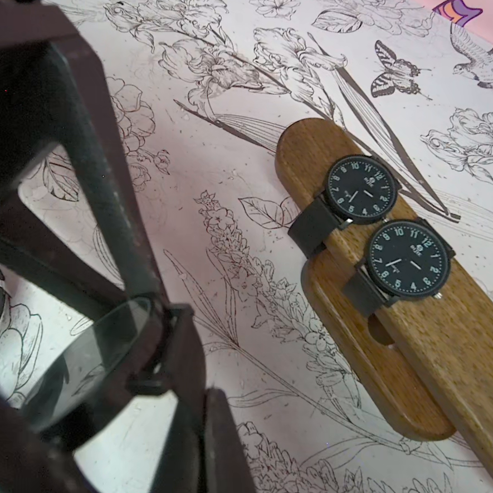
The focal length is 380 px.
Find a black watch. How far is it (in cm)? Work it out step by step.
Pixel: (360, 193)
Edge pixels: (290, 226), (391, 173)
Size in pixels = sqrt((391 - 290)^2 + (226 - 173)^2) = 114 px
Physical size: about 6.6 cm
Depth = focal length * physical size / size in pixels = 380 * 6.6 / 114 = 22.0 cm
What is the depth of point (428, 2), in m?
0.527
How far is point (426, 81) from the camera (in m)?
0.422
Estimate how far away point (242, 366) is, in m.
0.250
